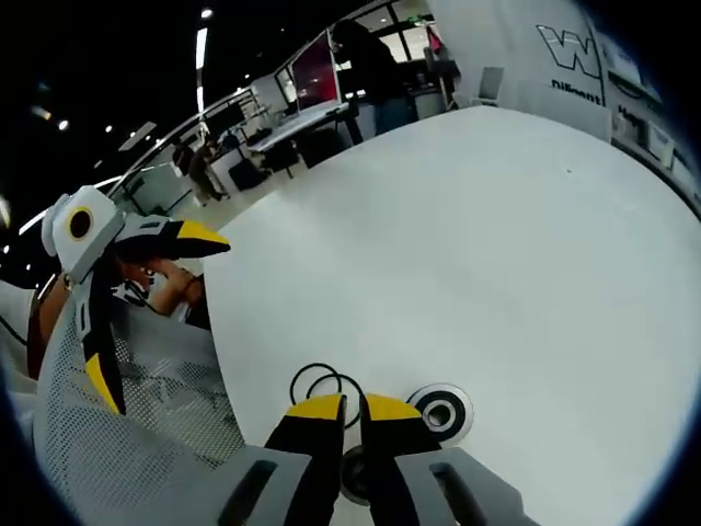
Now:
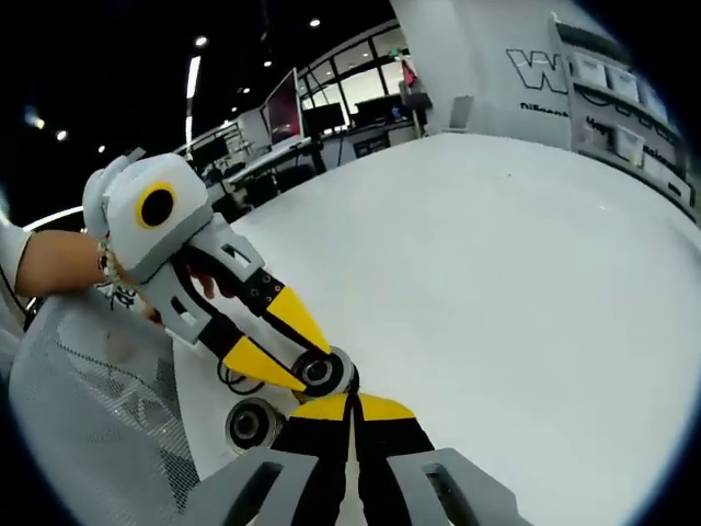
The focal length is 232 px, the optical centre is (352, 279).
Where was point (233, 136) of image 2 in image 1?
[248, 102]
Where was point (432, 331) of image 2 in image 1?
[530, 359]
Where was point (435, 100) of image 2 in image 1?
[463, 68]
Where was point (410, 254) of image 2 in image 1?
[498, 263]
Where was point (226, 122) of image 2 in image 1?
[239, 89]
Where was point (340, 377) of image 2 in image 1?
[460, 420]
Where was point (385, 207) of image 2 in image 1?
[453, 194]
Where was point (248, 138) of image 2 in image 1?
[263, 103]
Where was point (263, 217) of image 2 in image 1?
[302, 192]
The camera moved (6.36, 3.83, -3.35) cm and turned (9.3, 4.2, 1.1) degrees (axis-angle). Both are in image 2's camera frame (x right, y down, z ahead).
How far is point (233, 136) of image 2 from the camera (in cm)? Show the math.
In image 1: (248, 102)
Lens distortion: too large to triangulate
Depth by eye ≈ 312.0 cm
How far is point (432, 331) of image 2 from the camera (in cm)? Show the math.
In image 1: (530, 359)
Lens distortion: too large to triangulate
Depth by eye ≈ 15.5 cm
